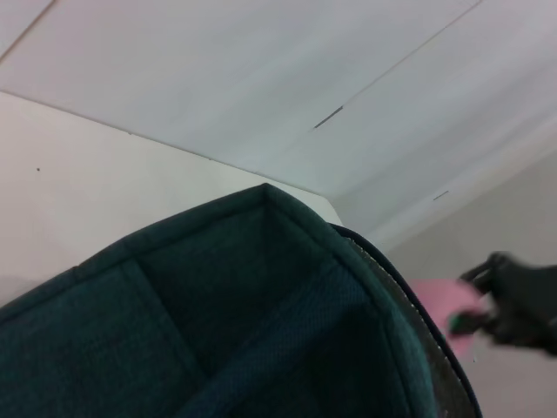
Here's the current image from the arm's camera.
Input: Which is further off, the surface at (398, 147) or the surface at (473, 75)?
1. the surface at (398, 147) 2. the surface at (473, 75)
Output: 1
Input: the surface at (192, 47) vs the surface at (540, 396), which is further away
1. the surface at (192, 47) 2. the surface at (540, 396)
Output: 2
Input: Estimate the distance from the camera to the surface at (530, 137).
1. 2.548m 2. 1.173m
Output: 2
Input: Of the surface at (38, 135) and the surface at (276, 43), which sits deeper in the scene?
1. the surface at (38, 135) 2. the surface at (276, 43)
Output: 2
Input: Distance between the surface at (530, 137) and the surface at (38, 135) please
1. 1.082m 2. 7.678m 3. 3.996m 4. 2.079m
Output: 1
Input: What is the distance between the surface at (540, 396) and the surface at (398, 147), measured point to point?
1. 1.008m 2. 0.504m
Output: 1
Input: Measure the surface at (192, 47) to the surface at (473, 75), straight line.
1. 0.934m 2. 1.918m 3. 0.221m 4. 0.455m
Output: 4
